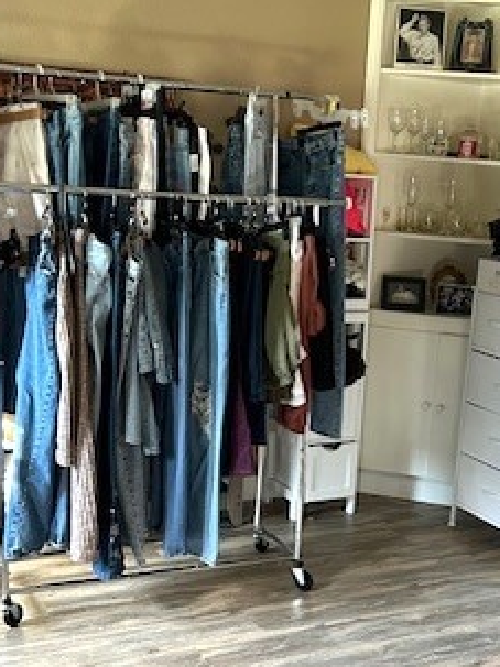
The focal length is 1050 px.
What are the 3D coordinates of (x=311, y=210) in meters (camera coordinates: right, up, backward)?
(0.22, 0.43, -3.76)

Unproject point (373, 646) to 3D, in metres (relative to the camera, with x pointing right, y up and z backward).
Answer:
(0.41, -1.04, -3.39)

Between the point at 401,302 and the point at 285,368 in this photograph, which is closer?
the point at 285,368

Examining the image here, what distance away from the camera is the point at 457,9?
480 cm

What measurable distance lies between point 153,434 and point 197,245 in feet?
2.10

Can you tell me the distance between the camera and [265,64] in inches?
179

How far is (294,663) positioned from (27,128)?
195 cm

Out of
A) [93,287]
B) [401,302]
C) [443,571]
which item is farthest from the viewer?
[401,302]

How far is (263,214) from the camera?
3.85 meters

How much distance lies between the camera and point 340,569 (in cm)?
403

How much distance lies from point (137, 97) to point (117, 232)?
19.5 inches

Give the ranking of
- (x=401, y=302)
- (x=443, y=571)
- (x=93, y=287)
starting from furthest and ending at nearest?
(x=401, y=302) > (x=443, y=571) > (x=93, y=287)

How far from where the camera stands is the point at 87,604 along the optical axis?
12.0 ft

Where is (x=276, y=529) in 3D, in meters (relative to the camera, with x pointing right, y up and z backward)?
(0.11, -0.84, -4.44)

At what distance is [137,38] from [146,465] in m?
1.70

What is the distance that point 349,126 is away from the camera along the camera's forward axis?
178 inches

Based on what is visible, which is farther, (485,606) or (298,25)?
(298,25)

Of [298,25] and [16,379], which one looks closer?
[16,379]

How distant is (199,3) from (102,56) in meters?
0.46

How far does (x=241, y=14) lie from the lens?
14.6 feet

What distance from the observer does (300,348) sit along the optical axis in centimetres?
365

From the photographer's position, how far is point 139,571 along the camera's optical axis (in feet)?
12.6

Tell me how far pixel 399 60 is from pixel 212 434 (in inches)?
82.2
